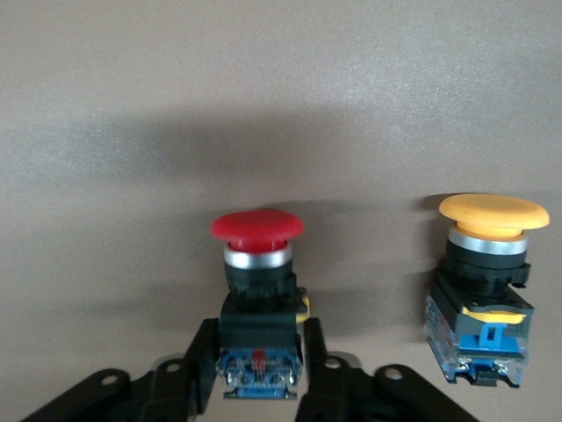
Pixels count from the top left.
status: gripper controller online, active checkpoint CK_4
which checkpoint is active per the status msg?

The active checkpoint is CK_4.

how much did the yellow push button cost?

Can't tell its price from a photo.

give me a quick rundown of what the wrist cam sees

Two mushroom-head push buttons, one red and one yellow, are on a plain greyish surface. The red one is between the black gripper fingers at the bottom, and the yellow one is off to the right. Soft shadows fall across the surface.

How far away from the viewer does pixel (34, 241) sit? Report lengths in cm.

17.9 centimeters

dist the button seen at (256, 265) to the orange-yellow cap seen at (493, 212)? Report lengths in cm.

9.5 centimeters

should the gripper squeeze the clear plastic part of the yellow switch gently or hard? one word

Gently

